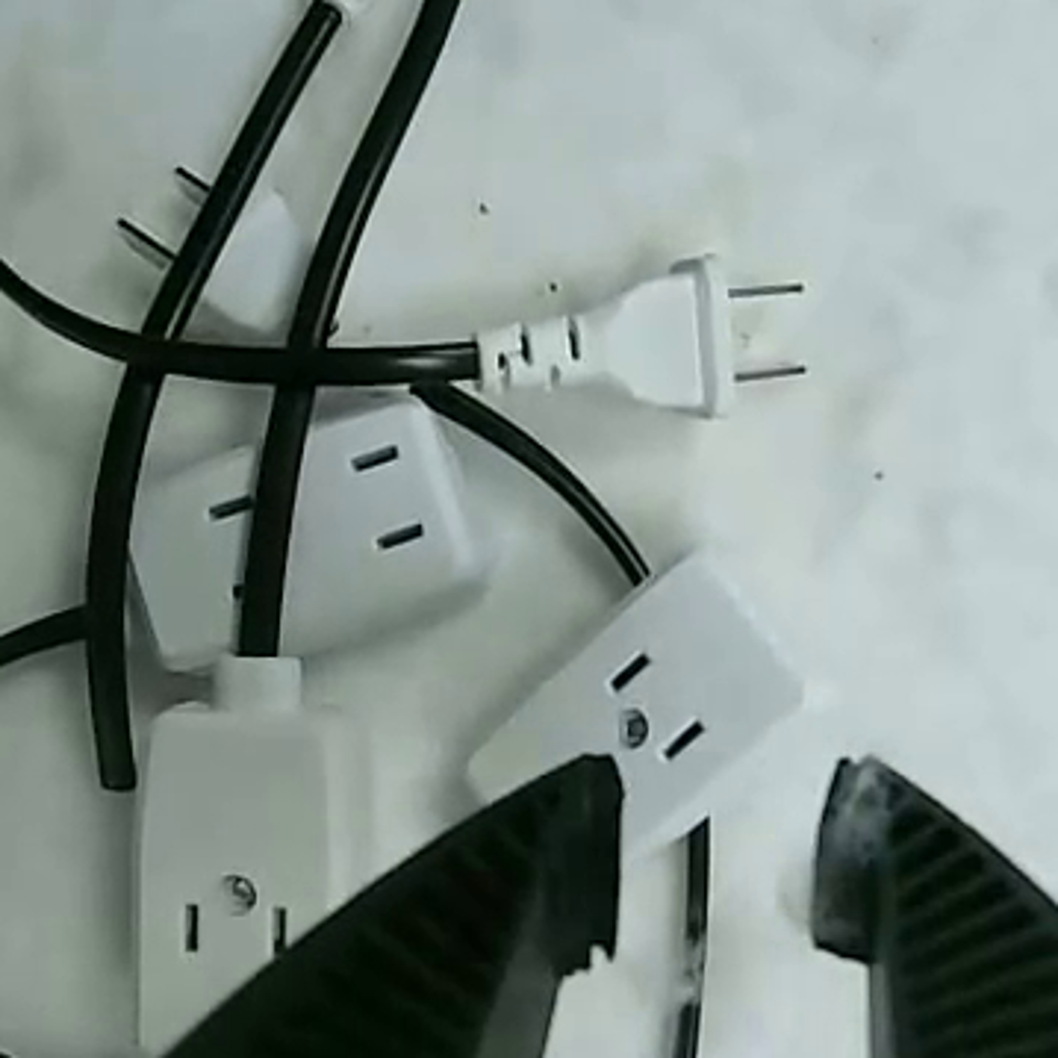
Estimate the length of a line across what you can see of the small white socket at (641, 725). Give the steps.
Physical size ≈ 2.8 cm
Endpoints: (575, 657), (721, 807)
Size in pixels = √((721 − 575)² + (807 − 657)²) = 209 px
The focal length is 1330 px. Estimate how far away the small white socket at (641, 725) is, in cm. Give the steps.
Distance = focal length × physical size ÷ size in pixels = 1330 × 2.8 ÷ 209 = 17.8 cm
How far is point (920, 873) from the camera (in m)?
0.12
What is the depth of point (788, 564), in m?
0.20
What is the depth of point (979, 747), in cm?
19.8
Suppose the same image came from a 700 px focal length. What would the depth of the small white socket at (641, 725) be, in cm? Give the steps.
Distance = focal length × physical size ÷ size in pixels = 700 × 2.8 ÷ 209 = 9.4 cm
